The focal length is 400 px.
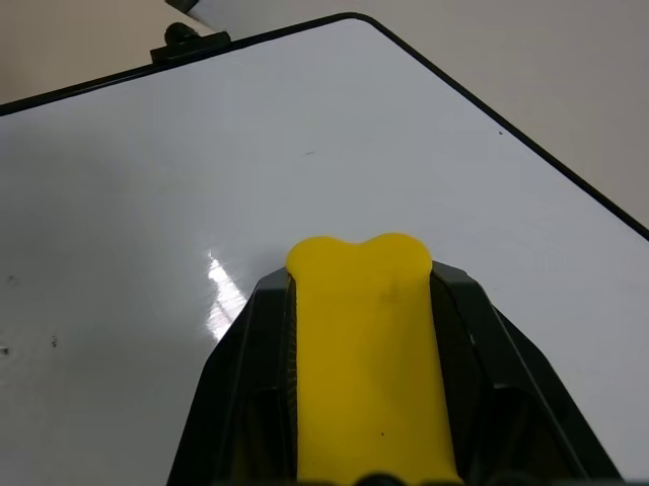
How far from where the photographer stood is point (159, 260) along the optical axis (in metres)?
0.12

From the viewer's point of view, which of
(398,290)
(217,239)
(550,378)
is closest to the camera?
(550,378)

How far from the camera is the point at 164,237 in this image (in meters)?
0.12

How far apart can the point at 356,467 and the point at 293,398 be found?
1.7 cm

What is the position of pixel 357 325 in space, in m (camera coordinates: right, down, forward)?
(0.008, 0.017, 0.083)

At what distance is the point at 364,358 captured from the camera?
0.08 meters

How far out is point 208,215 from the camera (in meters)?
0.12

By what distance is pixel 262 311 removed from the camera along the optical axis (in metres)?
0.08

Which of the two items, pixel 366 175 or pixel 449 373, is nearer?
pixel 449 373

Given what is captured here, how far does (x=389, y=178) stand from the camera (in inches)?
5.31

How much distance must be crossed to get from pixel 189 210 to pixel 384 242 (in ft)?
0.21

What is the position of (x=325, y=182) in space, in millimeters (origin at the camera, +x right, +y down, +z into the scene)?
(2, -20, 133)

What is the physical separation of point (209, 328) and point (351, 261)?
4.4 cm

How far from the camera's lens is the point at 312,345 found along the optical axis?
81 millimetres

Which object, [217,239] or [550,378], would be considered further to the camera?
[217,239]

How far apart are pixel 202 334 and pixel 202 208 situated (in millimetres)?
40

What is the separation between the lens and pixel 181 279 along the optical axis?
0.371 ft

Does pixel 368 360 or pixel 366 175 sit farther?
pixel 366 175

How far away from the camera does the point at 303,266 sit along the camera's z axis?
9.1 centimetres

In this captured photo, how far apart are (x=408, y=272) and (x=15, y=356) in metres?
0.10

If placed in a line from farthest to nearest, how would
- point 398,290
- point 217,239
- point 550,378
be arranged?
point 217,239, point 398,290, point 550,378

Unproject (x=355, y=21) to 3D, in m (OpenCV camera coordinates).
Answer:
(0.016, -0.098, 0.176)

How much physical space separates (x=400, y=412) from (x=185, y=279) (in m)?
0.07
